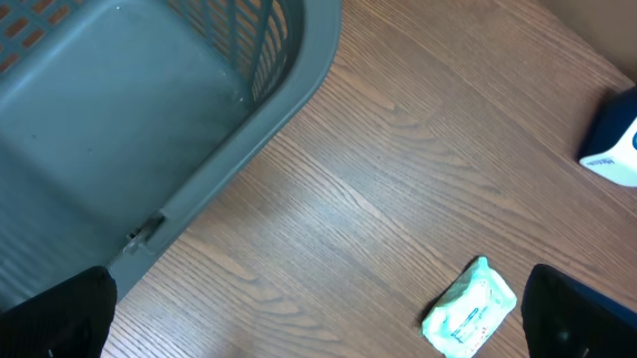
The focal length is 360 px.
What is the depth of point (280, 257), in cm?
45.2
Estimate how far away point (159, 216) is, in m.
0.17
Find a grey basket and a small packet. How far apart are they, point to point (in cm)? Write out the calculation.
Grey basket: pixel (139, 64), depth ~ 43.9 cm
Small packet: pixel (468, 313), depth ~ 44.8 cm
Difference across the image ~ 51.2 cm
Depth difference = 44.8 - 43.9 = 0.9 cm
Total distance = sqrt(difference across the image**2 + depth difference**2) = sqrt(51.2**2 + 0.9**2) = 51.2 cm
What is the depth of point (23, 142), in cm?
42.1
